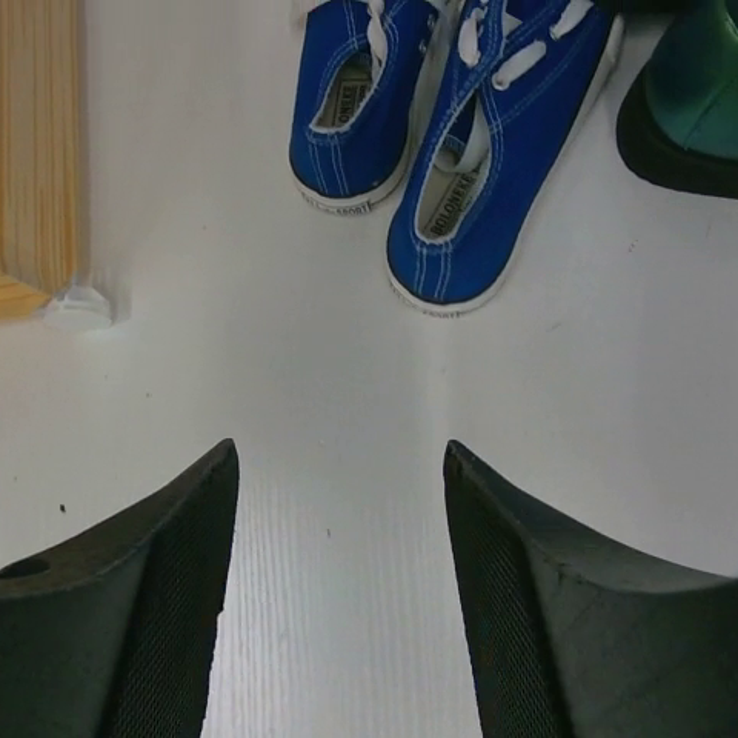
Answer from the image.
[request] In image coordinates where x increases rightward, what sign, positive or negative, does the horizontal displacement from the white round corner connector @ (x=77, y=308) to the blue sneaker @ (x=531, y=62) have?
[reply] positive
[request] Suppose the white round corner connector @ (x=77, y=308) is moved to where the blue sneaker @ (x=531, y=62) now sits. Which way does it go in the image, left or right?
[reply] right
